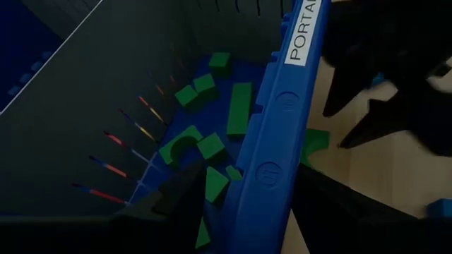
**Question:** In Hebrew reading order, which of the small green cube at (220,63) or the grey divider at (90,82) would be read first?
**Answer:** the small green cube

**Question:** Which way would a fan aimed from the small green cube at (220,63) at the grey divider at (90,82) push the air, right or left as seen by the camera?
**Answer:** left

**Question:** With depth measured from the camera, does `depth(the small green cube at (220,63)) > depth(the grey divider at (90,82))` hold?
**Answer:** yes

